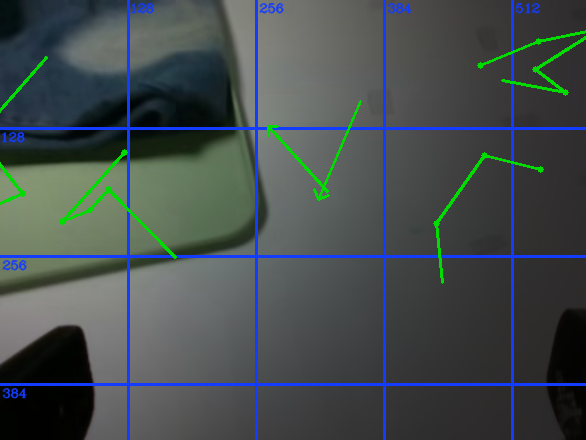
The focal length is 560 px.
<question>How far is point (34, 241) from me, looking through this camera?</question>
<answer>303 millimeters.</answer>
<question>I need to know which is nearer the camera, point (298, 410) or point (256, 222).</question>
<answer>Point (298, 410).</answer>
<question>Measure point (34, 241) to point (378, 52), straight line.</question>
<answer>239 millimeters.</answer>
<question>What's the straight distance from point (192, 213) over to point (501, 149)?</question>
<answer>181 millimeters.</answer>
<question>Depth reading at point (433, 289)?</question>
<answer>285 millimeters.</answer>
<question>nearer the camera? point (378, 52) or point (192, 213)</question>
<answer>Point (192, 213).</answer>
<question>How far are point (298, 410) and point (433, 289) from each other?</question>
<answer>91 millimeters.</answer>
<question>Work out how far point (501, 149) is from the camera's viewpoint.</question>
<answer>325 millimeters.</answer>
